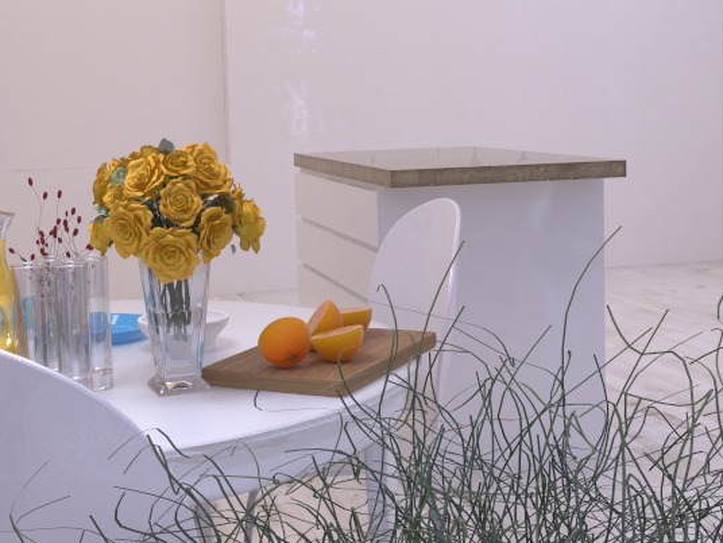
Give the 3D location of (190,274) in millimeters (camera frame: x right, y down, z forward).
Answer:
(-225, 4, 1581)

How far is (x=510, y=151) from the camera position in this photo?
12.4ft

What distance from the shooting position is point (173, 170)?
1575 millimetres

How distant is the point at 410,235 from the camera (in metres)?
2.24

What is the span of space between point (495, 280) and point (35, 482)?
7.75ft

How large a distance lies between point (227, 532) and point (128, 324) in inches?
37.2

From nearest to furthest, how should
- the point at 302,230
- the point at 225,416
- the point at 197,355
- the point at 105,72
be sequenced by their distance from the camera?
1. the point at 225,416
2. the point at 197,355
3. the point at 302,230
4. the point at 105,72

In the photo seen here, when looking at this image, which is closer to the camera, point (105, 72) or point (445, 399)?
point (445, 399)

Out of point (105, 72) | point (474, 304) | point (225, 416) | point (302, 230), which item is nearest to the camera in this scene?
point (225, 416)

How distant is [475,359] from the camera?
3.27 meters

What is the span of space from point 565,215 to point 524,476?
71cm

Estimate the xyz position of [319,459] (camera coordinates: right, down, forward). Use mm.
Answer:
(-55, 241, 1550)

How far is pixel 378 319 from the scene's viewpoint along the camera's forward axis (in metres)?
2.31

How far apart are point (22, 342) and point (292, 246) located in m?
4.89

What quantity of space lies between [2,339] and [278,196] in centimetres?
479

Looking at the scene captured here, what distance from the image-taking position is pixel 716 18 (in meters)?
6.98

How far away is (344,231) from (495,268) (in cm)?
49

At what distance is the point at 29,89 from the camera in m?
6.14

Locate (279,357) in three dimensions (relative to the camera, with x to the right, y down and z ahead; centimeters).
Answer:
(-11, 12, 166)

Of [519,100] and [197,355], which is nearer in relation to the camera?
[197,355]

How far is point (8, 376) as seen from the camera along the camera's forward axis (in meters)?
0.97

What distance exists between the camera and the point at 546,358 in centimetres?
333

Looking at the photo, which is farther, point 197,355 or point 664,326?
point 664,326
